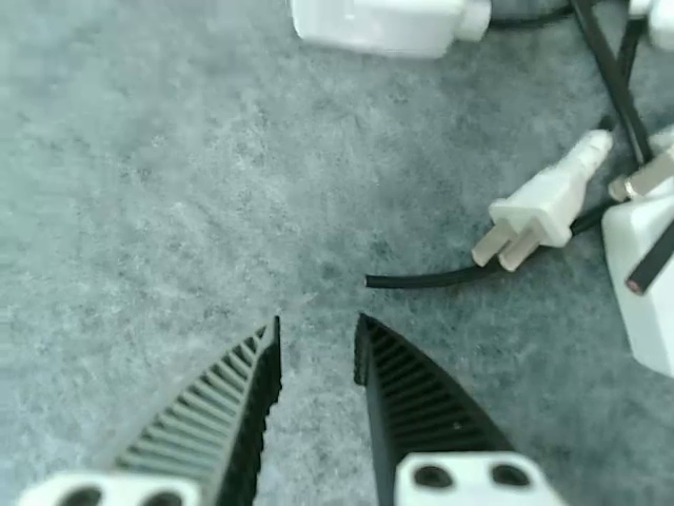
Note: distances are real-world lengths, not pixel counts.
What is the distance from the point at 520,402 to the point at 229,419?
3.38 inches

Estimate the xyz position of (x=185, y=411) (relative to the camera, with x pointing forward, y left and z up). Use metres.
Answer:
(0.089, 0.026, -0.030)

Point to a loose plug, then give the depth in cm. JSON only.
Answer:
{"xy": [536, 211], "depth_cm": 11.8}

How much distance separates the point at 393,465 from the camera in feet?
0.237

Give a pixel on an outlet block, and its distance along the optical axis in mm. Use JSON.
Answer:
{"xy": [379, 22], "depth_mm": 124}

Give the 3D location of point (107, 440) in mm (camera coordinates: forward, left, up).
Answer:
(138, 62, -55)

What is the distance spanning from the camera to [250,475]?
0.089 metres

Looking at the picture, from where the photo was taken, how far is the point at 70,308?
0.140 meters

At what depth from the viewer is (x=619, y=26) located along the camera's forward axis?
0.448 ft

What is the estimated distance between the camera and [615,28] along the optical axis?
137 millimetres

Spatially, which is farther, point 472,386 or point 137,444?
point 472,386

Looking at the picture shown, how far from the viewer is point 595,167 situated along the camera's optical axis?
126 mm

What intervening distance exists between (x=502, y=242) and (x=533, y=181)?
0.060 ft

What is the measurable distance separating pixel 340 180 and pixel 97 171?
71 mm

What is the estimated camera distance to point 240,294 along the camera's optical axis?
13.7cm

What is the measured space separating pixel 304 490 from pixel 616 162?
0.417 ft

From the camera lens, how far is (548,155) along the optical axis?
0.445ft

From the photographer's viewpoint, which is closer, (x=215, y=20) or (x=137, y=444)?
(x=137, y=444)
